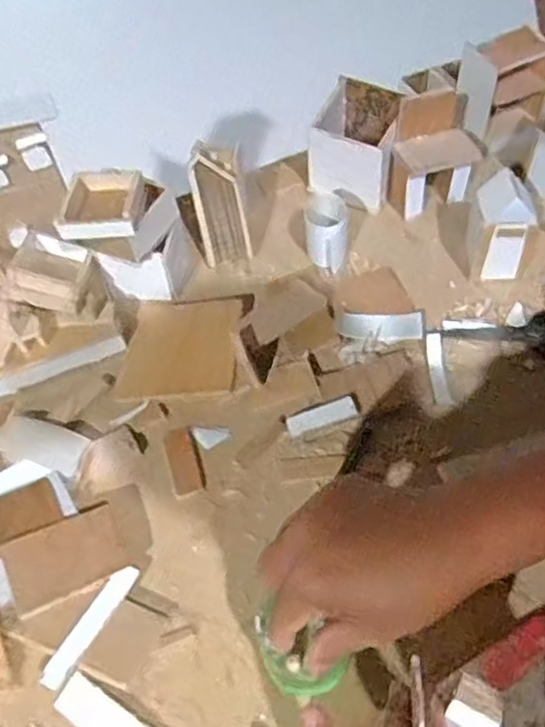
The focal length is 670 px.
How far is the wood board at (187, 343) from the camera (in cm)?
59.2
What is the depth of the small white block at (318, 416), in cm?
55.1
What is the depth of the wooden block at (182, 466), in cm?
53.3
